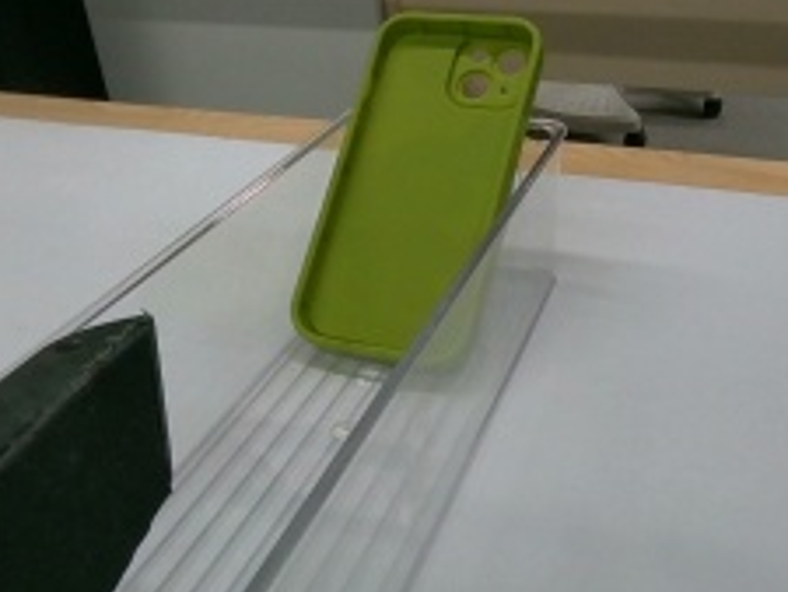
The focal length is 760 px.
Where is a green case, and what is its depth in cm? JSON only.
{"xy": [432, 148], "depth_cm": 32.0}
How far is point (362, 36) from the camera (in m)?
1.553
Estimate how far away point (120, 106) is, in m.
0.657
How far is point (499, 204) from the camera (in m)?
0.297
